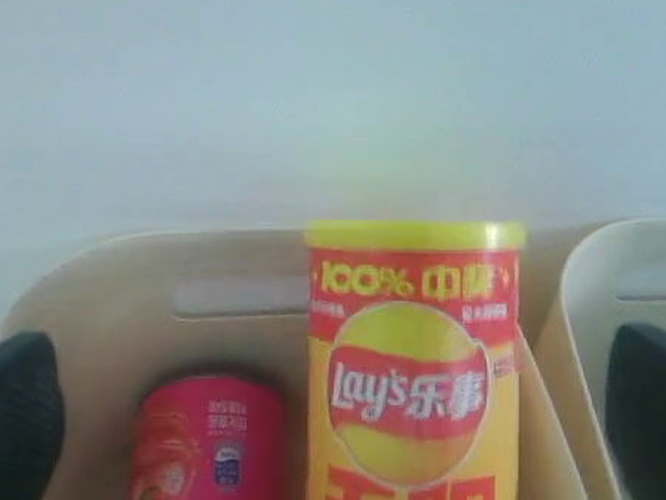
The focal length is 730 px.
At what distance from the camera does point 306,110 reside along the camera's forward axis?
0.901 feet

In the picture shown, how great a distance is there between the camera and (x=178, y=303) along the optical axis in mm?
298

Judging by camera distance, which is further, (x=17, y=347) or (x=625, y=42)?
(x=625, y=42)

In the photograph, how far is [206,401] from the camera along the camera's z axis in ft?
0.956

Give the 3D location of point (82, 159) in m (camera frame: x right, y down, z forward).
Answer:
(-0.090, -0.033, 0.264)

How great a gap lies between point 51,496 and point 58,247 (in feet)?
0.312

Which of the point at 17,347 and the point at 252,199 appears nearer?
the point at 17,347

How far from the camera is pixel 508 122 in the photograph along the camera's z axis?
28.3 centimetres

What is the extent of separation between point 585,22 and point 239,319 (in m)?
0.188

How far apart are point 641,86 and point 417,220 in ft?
0.346

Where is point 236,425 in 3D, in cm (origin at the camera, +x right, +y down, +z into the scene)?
(-3.7, 6.7, 28.4)

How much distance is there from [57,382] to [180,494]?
6.66 inches

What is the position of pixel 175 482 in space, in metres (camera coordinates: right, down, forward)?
(-0.058, 0.085, 0.276)

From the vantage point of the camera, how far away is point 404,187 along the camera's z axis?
0.277 meters

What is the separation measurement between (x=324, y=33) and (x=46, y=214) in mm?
123

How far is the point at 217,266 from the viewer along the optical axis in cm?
27.4

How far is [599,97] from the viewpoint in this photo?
0.287 meters

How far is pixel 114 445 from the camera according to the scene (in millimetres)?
309

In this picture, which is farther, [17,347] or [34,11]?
[34,11]

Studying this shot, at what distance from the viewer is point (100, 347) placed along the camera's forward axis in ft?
0.952

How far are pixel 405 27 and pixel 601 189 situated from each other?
0.328ft
